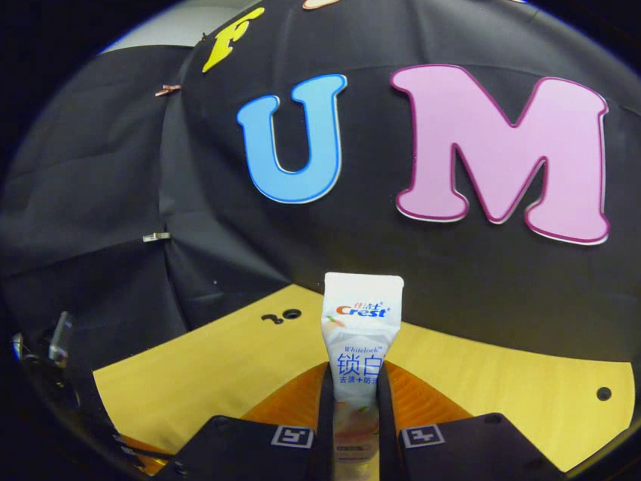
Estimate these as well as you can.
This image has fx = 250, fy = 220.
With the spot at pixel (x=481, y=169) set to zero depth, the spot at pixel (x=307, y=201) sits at 24 cm.
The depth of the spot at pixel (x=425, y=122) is 31 cm.
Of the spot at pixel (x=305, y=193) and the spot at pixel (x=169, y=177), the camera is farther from the spot at pixel (x=169, y=177).
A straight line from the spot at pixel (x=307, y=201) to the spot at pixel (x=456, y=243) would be 32 cm long.
